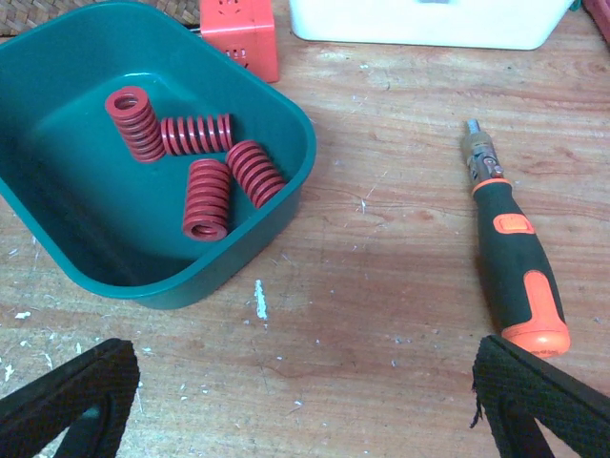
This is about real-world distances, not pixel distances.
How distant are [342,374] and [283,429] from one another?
46 mm

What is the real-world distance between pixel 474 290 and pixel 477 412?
0.248ft

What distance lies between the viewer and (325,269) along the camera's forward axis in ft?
0.84

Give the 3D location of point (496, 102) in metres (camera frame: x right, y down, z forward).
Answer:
(0.176, -0.113, 0.332)

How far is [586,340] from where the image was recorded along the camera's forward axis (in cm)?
23.3

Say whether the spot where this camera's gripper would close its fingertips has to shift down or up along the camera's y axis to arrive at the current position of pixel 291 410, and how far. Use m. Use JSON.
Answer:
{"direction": "down", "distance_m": 0.073}

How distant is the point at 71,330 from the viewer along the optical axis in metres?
0.23

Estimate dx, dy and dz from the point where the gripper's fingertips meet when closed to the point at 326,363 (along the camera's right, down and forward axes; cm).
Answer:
(1.4, 5.0, 13.0)

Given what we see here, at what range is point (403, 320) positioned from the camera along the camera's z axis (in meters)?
0.24

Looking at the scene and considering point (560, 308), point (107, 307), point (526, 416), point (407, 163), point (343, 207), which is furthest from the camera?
point (407, 163)

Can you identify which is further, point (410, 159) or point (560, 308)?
point (410, 159)

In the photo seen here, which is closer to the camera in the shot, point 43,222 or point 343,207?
point 43,222

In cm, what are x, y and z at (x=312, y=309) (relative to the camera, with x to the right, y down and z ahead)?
(0.7, 5.4, 24.2)

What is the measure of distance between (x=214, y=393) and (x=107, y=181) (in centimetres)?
18.0

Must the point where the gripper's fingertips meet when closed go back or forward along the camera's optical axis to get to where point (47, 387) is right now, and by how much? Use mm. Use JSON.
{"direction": "back", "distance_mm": 29}

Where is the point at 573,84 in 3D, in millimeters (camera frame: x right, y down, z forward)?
(255, -134, 344)

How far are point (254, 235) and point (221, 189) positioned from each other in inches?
2.30

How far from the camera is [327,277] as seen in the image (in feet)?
0.83

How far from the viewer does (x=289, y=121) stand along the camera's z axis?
244 millimetres

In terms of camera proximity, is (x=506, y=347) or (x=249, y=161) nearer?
(x=506, y=347)

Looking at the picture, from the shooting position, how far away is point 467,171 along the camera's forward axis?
29.6 cm

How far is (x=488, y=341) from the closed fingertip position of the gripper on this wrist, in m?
0.04

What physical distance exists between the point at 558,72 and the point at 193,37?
1.101 ft

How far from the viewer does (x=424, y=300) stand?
0.804 ft

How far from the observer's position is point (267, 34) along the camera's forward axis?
297mm

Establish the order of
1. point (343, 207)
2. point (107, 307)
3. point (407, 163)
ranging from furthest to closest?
1. point (407, 163)
2. point (343, 207)
3. point (107, 307)

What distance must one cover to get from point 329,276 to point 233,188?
9.8 cm
